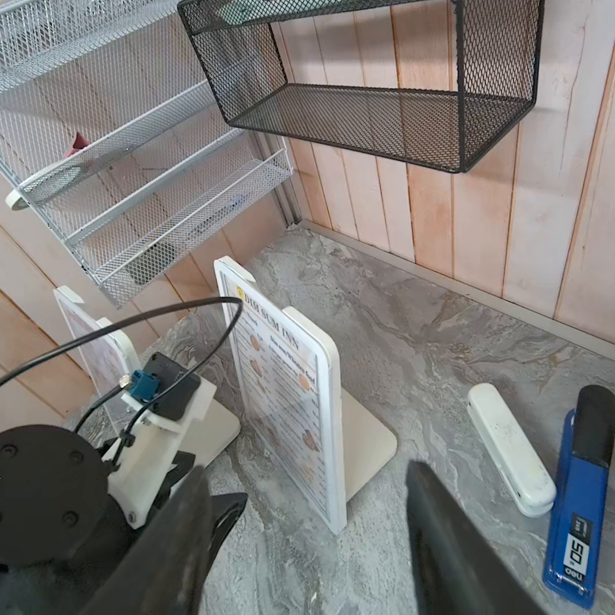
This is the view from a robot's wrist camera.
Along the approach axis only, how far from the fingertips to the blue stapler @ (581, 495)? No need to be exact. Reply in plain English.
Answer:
The axial distance from the jaws to the blue stapler @ (581, 495) is 5 in.
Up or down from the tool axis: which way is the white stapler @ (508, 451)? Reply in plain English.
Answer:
In the end effector's frame, pointing straight at the white stapler @ (508, 451) requires the gripper to move down.
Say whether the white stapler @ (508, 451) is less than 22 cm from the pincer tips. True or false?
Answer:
false
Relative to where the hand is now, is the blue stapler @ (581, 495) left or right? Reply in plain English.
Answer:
In this image, the blue stapler @ (581, 495) sits on the gripper's right.
